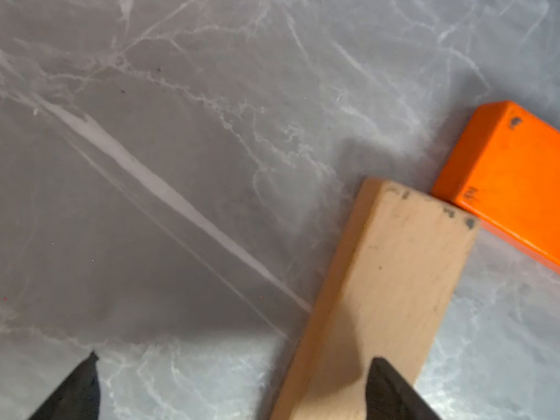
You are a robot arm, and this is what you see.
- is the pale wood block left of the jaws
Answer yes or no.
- No.
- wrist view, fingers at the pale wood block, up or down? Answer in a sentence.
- Shift up, then it points at the pale wood block.
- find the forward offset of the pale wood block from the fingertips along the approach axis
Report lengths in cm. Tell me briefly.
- Around 2 cm forward.
